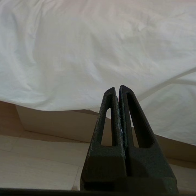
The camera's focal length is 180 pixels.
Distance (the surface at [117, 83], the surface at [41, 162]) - 58.2 cm
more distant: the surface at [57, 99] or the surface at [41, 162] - the surface at [41, 162]
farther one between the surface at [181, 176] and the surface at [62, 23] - the surface at [181, 176]
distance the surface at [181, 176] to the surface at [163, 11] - 70.2 cm
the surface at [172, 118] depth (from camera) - 51.2 cm
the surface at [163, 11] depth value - 51.9 cm
